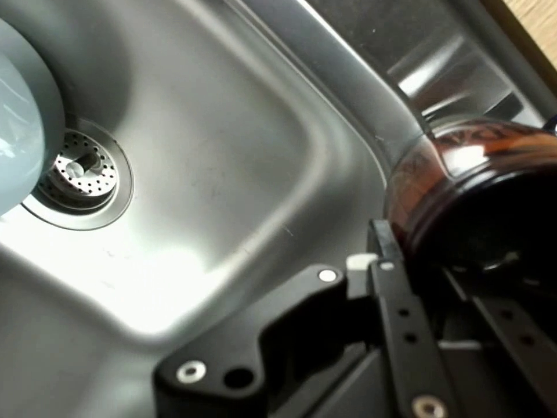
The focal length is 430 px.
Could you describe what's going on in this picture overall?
The view looks down into a shiny stainless steel sink, with a pale bluish rounded object at the left edge near the drain. A black gripper reaches in from the bottom, next to a glossy brown rounded object on the right.
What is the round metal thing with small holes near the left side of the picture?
A sink drain strainer
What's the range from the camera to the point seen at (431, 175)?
Approximately 14.6 centimetres.
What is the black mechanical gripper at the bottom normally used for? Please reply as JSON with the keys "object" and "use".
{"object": "black mechanical gripper", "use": "grasping and holding objects"}
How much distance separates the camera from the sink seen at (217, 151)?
Maybe 39.1 centimetres.
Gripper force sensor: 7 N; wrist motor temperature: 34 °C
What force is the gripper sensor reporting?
The gripper force sensor is reporting 7 N.
